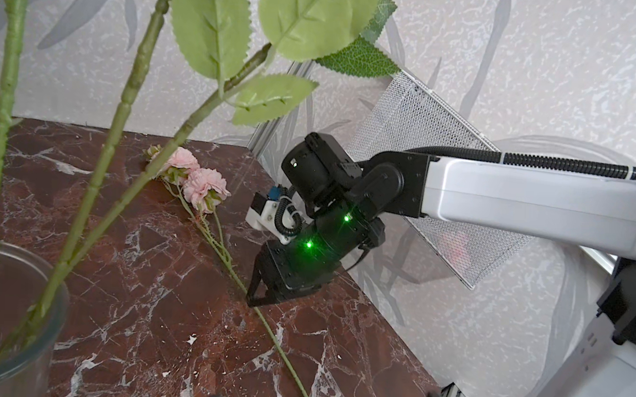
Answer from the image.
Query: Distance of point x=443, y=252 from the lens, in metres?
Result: Point x=443, y=252 sits 0.558 metres from the camera.
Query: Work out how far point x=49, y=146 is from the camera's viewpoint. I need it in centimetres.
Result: Measured from the camera, point x=49, y=146 is 47.8 centimetres away.
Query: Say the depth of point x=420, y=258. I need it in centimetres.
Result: The distance between the lens and point x=420, y=258 is 69.1 centimetres.
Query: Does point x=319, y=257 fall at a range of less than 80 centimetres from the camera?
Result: yes
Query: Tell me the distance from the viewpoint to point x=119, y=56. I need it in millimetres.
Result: The z-distance from the camera to point x=119, y=56 is 558 millimetres.
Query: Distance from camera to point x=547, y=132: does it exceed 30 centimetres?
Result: yes
